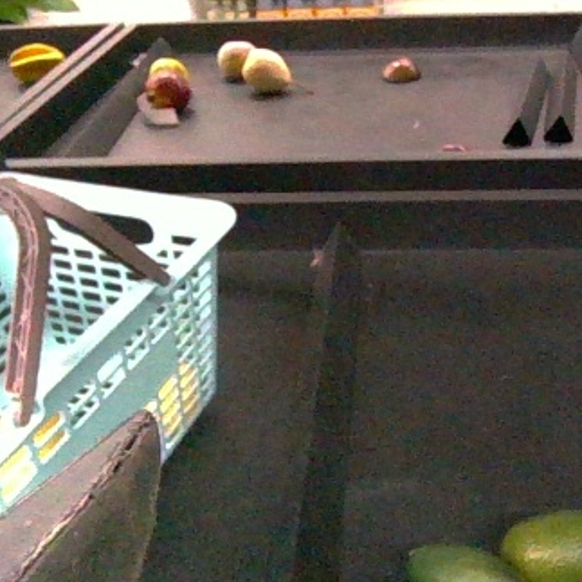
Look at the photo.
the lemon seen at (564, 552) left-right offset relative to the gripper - 10.7 centimetres right
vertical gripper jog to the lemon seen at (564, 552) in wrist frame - 33.7 centimetres down
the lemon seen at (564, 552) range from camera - 49.0 centimetres
